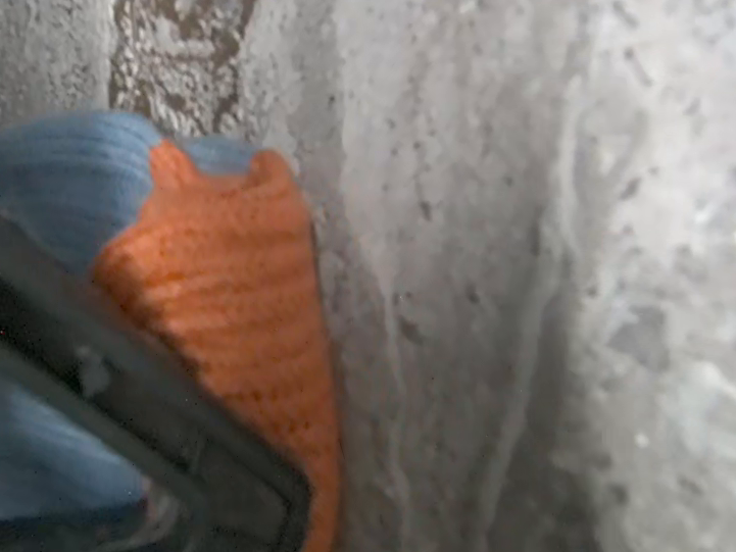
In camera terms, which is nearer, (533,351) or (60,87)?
(533,351)

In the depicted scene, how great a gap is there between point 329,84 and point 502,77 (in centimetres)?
2.0

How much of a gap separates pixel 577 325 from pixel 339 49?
0.038m

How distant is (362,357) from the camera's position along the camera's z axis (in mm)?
85

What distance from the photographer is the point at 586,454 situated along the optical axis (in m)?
0.076

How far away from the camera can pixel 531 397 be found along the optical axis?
0.077 m

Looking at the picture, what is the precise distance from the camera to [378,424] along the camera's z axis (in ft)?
0.280

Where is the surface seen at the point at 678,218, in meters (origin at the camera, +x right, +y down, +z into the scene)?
(0.027, -0.005, 0.069)

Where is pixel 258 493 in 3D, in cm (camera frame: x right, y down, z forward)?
(-1.2, 2.2, 7.5)

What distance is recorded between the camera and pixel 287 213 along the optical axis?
83mm

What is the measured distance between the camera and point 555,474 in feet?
0.254

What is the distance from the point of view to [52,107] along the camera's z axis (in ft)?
0.340

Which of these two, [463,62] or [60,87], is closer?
[463,62]

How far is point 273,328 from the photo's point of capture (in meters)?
0.080

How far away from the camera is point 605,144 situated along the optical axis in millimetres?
71

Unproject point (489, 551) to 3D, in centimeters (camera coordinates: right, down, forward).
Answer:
(1.2, 2.8, 8.1)

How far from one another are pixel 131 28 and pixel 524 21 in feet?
0.180

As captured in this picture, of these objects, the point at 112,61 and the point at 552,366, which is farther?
the point at 112,61

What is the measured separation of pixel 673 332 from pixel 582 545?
0.074 ft

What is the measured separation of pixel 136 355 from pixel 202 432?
0.038ft
